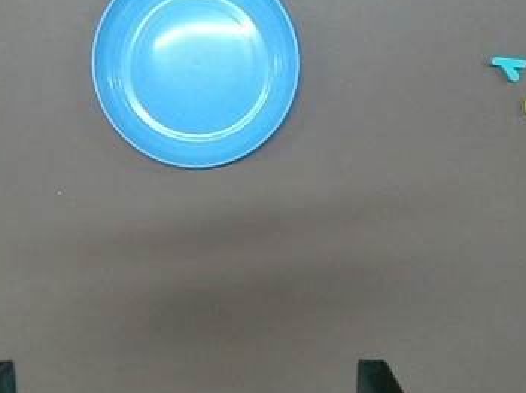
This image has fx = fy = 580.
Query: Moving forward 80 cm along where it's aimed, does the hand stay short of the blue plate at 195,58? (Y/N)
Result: N
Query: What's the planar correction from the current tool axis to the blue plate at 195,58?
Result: 1.9 cm to the left, then 12.1 cm up
